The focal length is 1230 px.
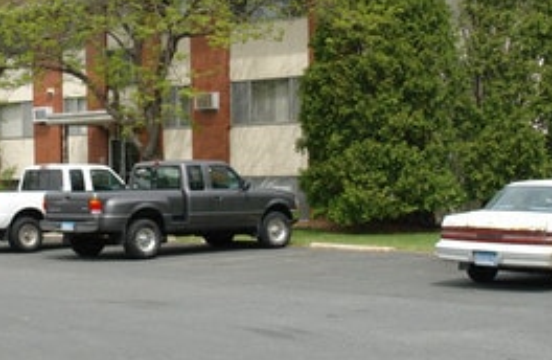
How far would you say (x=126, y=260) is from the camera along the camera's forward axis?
22.4 m

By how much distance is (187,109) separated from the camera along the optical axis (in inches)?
1342

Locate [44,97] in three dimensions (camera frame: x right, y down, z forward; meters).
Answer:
(-7.33, -2.60, 38.54)

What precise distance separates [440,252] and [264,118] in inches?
625

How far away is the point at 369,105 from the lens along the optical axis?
94.5ft

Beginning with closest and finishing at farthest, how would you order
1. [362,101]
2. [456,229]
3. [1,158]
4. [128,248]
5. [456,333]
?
[456,333]
[456,229]
[128,248]
[362,101]
[1,158]

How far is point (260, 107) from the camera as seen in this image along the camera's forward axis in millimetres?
33008

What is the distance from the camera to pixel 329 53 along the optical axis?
29.7 m

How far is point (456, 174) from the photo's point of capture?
30.1m

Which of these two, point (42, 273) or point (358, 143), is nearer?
point (42, 273)

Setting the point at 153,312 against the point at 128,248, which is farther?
the point at 128,248

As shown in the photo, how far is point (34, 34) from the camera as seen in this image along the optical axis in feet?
95.0

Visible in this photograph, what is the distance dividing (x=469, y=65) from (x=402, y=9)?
2652 mm

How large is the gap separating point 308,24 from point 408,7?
3446 mm

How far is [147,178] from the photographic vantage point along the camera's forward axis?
23.0 m

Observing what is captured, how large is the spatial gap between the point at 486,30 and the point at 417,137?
361 cm

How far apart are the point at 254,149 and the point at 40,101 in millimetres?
9077

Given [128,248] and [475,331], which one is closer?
[475,331]

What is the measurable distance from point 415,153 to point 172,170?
756cm

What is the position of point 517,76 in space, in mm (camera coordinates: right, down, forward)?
(5896, -2545, 30445)

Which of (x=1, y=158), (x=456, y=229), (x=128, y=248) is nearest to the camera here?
(x=456, y=229)

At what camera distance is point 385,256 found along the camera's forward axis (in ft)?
76.5

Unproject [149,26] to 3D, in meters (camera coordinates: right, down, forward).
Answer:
(-2.99, -3.64, 28.82)
